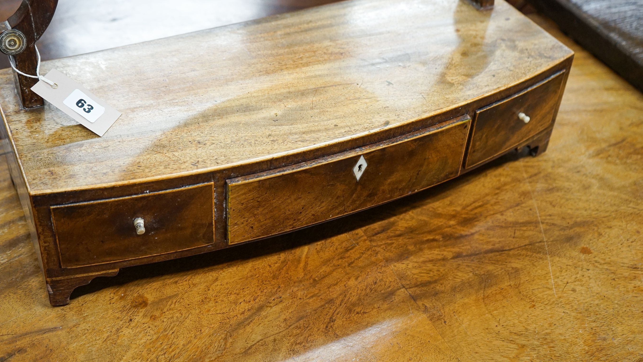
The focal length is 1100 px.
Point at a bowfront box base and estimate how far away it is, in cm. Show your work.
Position in the image: (276, 124)
Opposite edges: (19, 193), (567, 51)
Size in pixels = sqrt((567 - 19)^2 + (193 - 51)^2) = 566 px
Actual size: about 38.7 cm
Depth = focal length * actual size / size in pixels = 1100 * 38.7 / 566 = 75.2 cm
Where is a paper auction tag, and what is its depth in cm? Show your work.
Position in the image: (77, 102)
Opposite edges: (39, 81), (112, 124)
Size in pixels = sqrt((112 - 39)^2 + (124 - 81)^2) = 85 px
Actual size: about 5.6 cm
Depth = focal length * actual size / size in pixels = 1100 * 5.6 / 85 = 72.5 cm
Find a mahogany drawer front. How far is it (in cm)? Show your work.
Position in the image: (340, 183)
Opposite edges: (229, 218), (464, 145)
Size in pixels = sqrt((464 - 229)^2 + (218 - 145)^2) = 246 px
Actual size: about 16.7 cm
Depth = focal length * actual size / size in pixels = 1100 * 16.7 / 246 = 74.7 cm
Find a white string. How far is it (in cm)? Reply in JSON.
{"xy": [11, 58], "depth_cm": 71.6}
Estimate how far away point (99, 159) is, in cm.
70.2
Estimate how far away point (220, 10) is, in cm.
98.8
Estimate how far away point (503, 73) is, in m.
0.79
